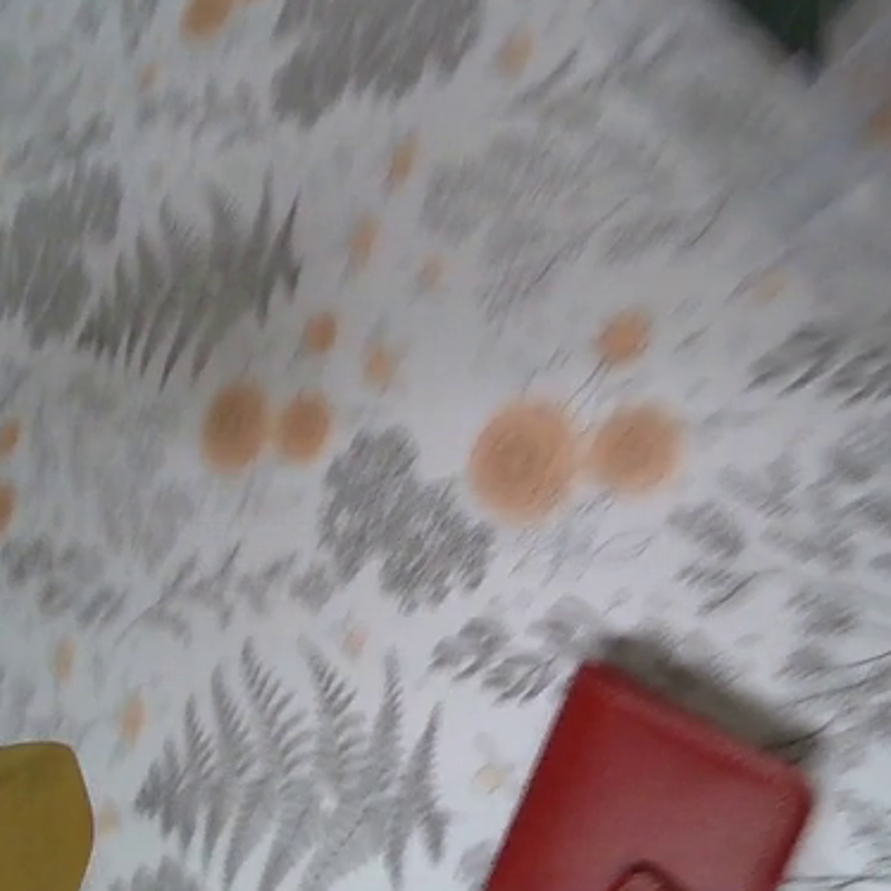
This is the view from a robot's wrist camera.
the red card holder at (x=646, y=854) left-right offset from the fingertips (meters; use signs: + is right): 0.038
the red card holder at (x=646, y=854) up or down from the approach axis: down
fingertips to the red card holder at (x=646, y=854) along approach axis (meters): 0.109
